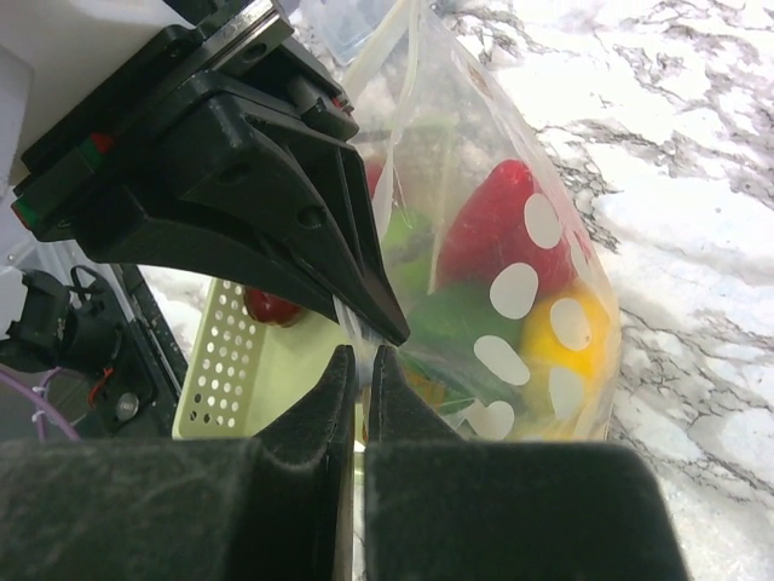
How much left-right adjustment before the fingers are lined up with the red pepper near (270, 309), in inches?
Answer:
Estimate: 3.9 inches left.
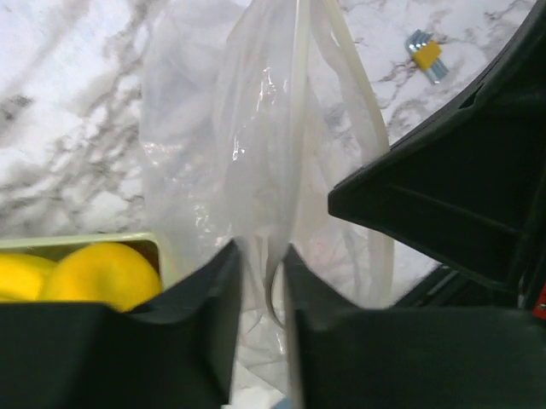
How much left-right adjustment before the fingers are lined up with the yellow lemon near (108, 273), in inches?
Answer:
Estimate: 4.0 inches left.
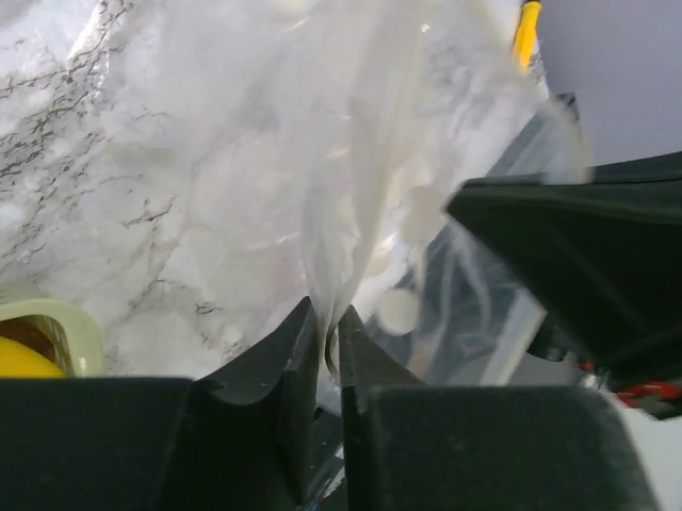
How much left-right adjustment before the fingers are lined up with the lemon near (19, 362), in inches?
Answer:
Estimate: 4.2 inches left.
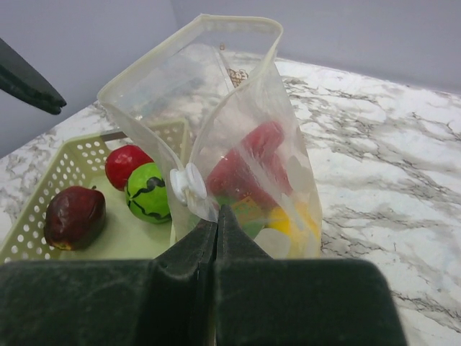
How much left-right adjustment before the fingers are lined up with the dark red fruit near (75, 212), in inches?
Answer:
Estimate: 7.6 inches left.
